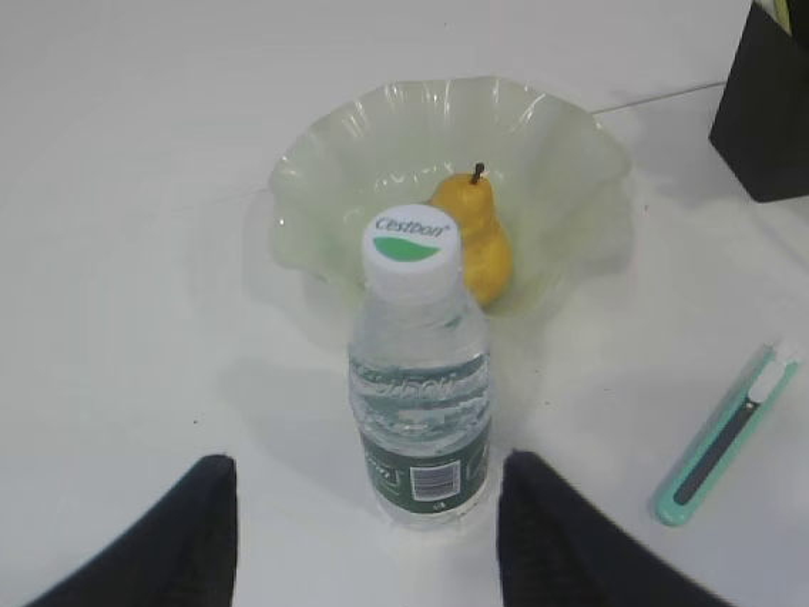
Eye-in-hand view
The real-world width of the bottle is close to 5.3 cm.
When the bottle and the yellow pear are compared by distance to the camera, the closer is the bottle.
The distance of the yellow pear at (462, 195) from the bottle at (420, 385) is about 15.1 cm.
